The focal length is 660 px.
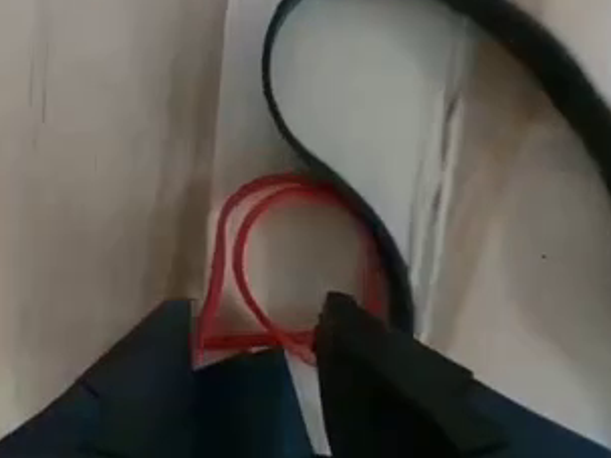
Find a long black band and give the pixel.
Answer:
(585, 107)

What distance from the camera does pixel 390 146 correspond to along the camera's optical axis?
0.12 m

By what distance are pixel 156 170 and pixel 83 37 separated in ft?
0.09

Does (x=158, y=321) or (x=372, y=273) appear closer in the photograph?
(x=158, y=321)

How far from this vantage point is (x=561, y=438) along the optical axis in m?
0.07

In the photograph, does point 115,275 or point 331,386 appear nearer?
point 331,386

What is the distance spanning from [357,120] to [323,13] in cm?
2.0

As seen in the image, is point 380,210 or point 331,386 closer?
point 331,386

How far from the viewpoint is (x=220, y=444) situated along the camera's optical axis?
0.11 metres

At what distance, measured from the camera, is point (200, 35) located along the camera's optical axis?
118mm

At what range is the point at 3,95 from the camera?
0.12 metres

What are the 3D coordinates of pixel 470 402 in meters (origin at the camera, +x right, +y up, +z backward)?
(0.017, -0.018, -0.073)

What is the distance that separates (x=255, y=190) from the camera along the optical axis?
123 mm

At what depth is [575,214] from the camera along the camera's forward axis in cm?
13.0

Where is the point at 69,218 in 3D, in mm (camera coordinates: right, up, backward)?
(-45, 2, -121)

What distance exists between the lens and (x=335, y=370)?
94mm

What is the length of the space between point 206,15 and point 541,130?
64 millimetres

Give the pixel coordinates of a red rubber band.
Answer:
(253,261)
